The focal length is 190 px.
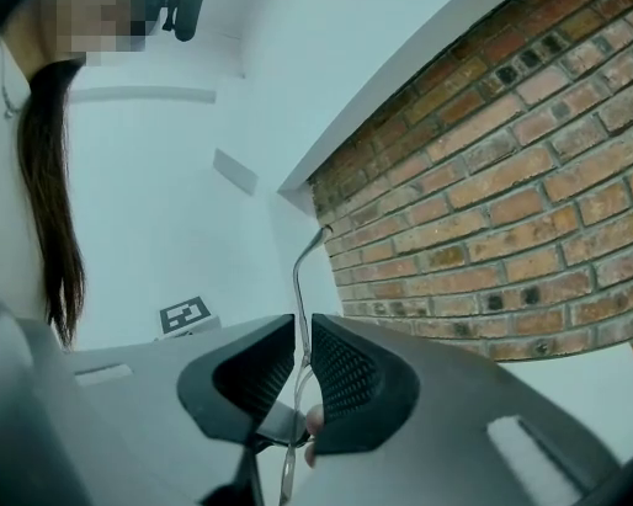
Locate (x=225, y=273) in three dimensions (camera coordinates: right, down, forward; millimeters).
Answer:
(-322, 81, 631)

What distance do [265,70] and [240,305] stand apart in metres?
1.031

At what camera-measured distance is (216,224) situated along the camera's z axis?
2.114 ft

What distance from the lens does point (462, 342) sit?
37.1 centimetres

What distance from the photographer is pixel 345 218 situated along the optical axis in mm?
646

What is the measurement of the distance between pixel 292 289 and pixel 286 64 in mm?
863

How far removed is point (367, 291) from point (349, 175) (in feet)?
1.293

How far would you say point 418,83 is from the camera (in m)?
0.322

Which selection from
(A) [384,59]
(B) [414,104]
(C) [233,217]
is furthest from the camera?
(C) [233,217]

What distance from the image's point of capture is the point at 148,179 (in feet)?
1.826

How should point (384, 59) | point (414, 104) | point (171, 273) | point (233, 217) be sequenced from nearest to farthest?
point (384, 59) < point (414, 104) < point (171, 273) < point (233, 217)

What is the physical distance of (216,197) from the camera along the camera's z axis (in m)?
0.660

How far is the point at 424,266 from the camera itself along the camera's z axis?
0.437 m

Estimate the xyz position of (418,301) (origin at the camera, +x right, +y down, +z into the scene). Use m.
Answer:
(0.266, 0.132, 0.461)

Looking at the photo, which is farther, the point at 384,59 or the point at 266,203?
the point at 266,203

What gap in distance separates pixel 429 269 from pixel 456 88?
435 mm

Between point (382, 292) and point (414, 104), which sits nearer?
point (414, 104)

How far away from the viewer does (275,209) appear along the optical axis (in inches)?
28.76

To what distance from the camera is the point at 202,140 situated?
0.665 meters

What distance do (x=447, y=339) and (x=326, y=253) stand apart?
51.2cm

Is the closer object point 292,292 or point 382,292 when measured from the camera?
point 382,292

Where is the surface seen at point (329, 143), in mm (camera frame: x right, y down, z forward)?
(41, -325, 495)

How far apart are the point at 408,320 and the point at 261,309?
0.477 metres
